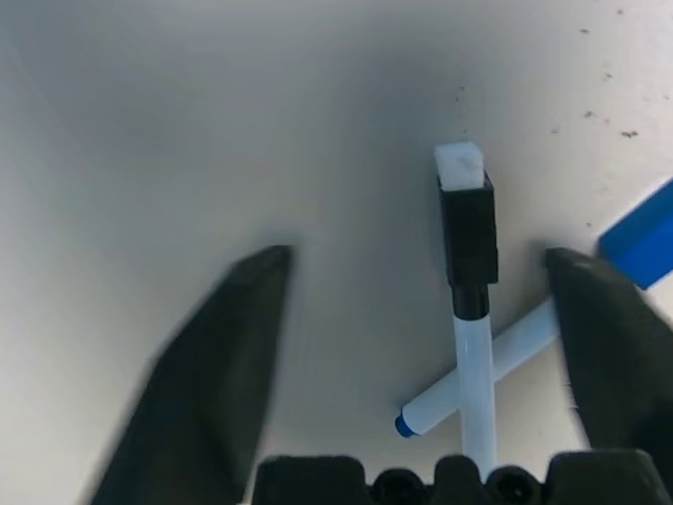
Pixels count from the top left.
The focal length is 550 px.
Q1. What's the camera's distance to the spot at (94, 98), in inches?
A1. 5.0

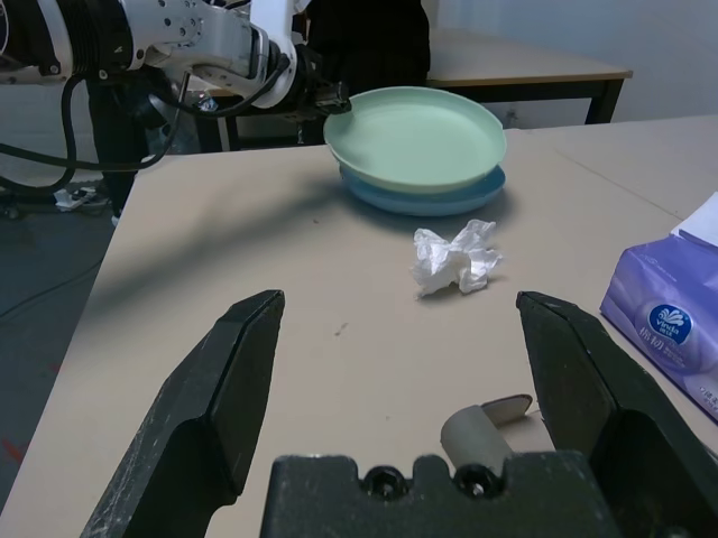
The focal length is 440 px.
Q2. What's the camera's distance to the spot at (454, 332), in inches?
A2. 12.0

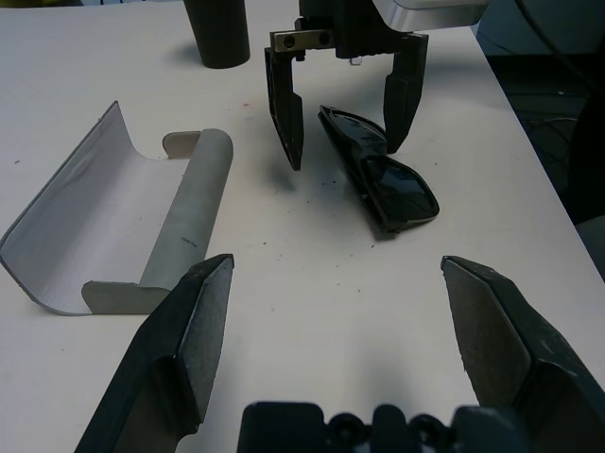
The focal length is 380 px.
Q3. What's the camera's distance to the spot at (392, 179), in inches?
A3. 9.3

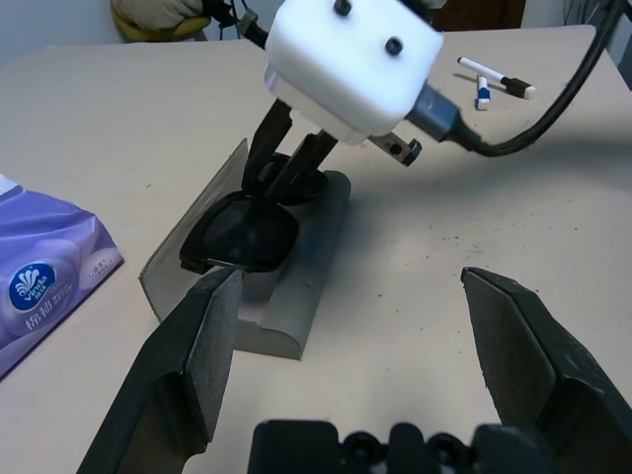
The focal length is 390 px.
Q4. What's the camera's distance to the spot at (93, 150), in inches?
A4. 17.4

